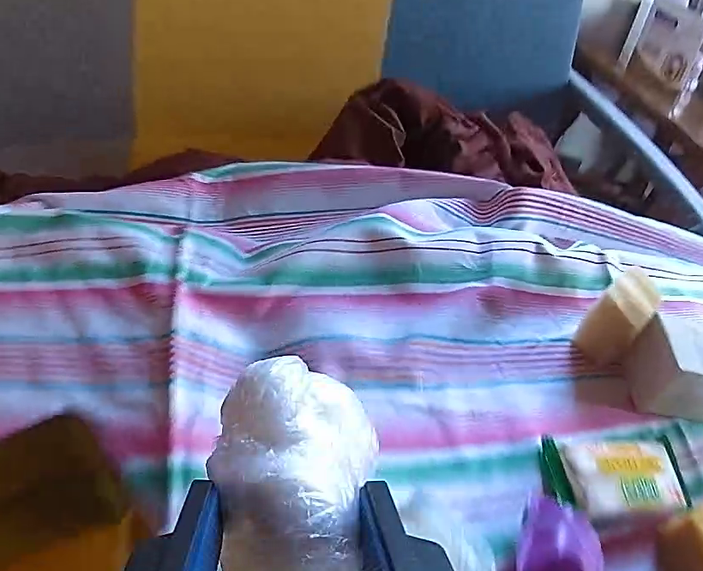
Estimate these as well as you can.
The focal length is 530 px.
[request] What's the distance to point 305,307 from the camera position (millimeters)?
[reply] 312 mm
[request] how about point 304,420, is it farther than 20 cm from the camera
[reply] No
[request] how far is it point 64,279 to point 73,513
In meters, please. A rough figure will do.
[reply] 0.15 m
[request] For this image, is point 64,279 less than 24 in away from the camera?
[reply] Yes
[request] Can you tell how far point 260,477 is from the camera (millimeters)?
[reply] 104 mm
